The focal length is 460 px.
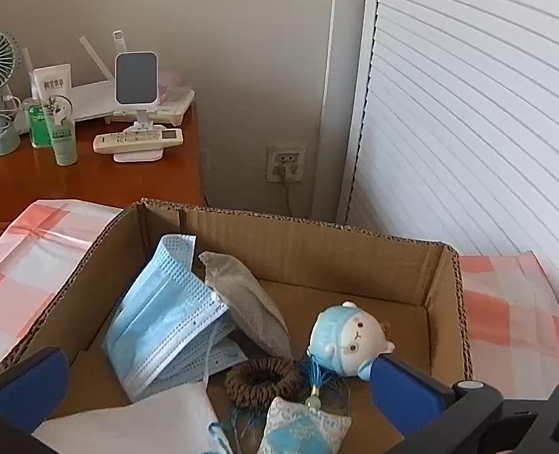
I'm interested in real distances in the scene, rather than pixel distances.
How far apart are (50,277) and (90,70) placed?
598 millimetres

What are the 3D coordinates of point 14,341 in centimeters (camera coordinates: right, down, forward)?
(-20.8, 9.0, 32.2)

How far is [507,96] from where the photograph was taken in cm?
48.0

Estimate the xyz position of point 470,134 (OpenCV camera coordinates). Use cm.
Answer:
(24.9, -11.9, 56.6)

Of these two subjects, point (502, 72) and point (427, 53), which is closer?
point (502, 72)

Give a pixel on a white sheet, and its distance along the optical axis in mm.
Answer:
(136, 437), 234 mm

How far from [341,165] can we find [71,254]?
73.9 centimetres

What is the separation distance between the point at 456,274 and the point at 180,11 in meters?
0.736

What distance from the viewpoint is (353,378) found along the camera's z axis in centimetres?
30.3

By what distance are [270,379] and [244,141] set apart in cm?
77.1

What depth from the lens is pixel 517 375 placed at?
0.325m

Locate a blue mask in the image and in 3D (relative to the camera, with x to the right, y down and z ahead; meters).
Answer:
(168,324), at (-0.068, 0.060, 0.279)

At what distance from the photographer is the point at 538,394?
0.309 metres

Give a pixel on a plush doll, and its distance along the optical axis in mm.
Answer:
(351, 333), 285 mm

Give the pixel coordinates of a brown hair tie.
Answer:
[263,377]

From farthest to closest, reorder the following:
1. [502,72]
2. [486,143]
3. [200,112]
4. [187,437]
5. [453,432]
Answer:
[200,112] → [486,143] → [502,72] → [187,437] → [453,432]

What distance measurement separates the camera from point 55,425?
0.767 feet

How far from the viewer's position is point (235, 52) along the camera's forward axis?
0.886m

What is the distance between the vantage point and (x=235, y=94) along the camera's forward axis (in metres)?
0.940

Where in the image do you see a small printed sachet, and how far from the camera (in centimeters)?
(300, 444), 23.6 centimeters

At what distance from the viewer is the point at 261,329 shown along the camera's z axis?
0.297m

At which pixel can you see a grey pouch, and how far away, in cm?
(247, 308), 29.0 cm

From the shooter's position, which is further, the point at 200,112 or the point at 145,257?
the point at 200,112
